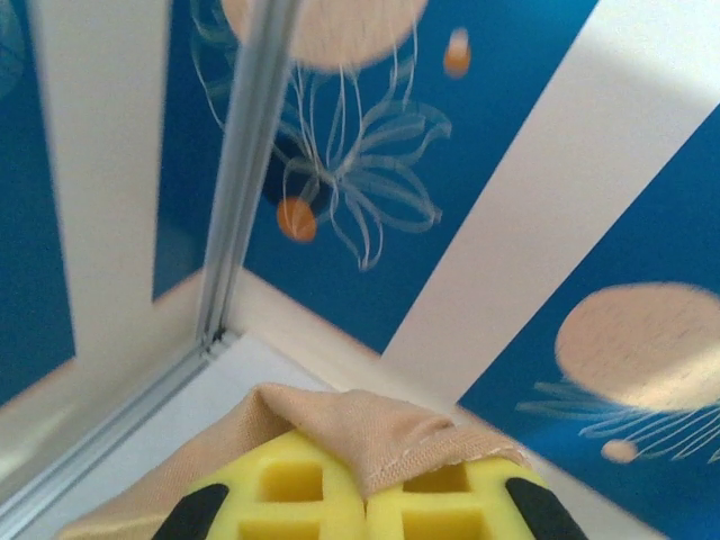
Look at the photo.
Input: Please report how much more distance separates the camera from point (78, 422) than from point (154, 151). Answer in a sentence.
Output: Subtracting the depth of point (154, 151) from that of point (78, 422) gives 12.9 centimeters.
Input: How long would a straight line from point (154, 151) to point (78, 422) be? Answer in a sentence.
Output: As the crow flies, point (154, 151) to point (78, 422) is 36.8 centimeters.
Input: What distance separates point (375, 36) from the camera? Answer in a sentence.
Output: Point (375, 36) appears at a camera distance of 43.3 centimeters.
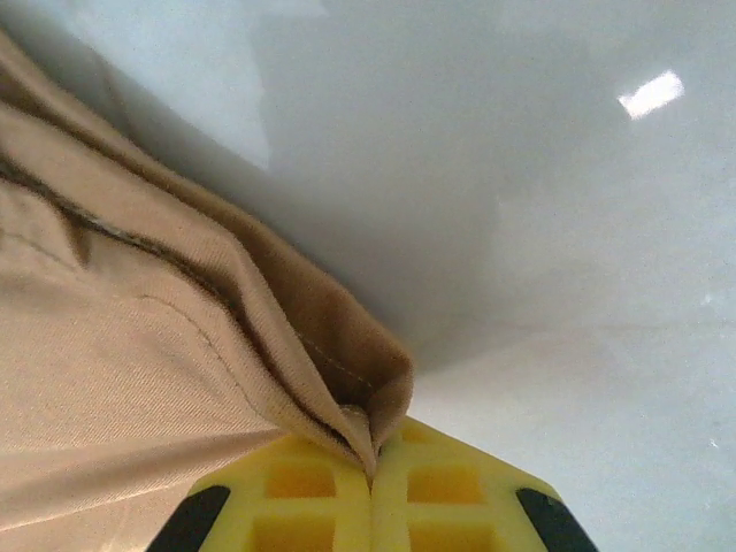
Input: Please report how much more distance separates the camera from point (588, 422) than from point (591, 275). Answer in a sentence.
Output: Subtracting the depth of point (591, 275) from that of point (588, 422) gives 2.7 centimeters.
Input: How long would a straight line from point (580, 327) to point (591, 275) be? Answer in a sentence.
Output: As the crow flies, point (580, 327) to point (591, 275) is 1.3 centimeters.
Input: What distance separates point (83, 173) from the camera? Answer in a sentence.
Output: Point (83, 173) appears at a camera distance of 6.5 centimeters.
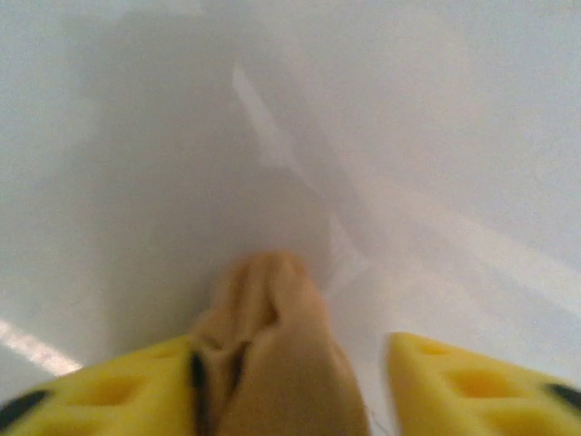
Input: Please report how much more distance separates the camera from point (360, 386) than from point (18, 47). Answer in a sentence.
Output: Subtracting the depth of point (18, 47) from that of point (360, 386) gives 6.1 centimeters.
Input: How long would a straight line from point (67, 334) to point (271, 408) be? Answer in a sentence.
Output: As the crow flies, point (67, 334) to point (271, 408) is 5.3 centimeters.
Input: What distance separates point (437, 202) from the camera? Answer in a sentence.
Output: Point (437, 202) appears at a camera distance of 10.7 centimeters.
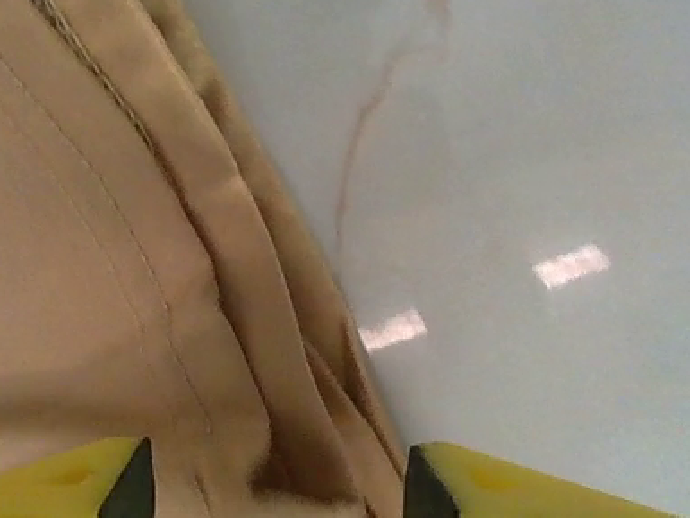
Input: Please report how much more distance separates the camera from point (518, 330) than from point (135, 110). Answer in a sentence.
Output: Subtracting the depth of point (135, 110) from that of point (518, 330) gives 2.5 centimeters.
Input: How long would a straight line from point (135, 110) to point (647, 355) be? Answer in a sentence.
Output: As the crow flies, point (135, 110) to point (647, 355) is 10.5 centimeters.
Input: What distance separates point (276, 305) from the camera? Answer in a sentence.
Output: Point (276, 305) appears at a camera distance of 12.6 centimeters.
